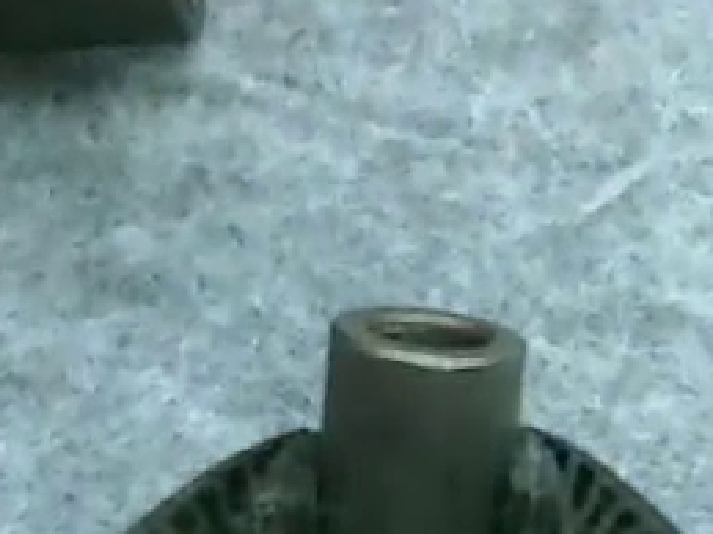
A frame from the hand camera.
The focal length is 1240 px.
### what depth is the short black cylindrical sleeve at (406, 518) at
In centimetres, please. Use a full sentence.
From where the picture was taken, the short black cylindrical sleeve at (406, 518) is about 10.9 centimeters away.

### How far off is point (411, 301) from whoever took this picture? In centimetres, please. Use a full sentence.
Measured from the camera, point (411, 301) is 15.6 centimeters away.

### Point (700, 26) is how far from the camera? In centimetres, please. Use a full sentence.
Looking through the camera, point (700, 26) is about 15.8 centimeters away.

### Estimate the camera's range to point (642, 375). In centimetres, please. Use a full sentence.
Point (642, 375) lies at roughly 15.2 centimeters from the camera.

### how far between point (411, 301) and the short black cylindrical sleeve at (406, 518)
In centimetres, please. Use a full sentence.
The short black cylindrical sleeve at (406, 518) lies at a distance from point (411, 301) of about 5.0 centimeters.

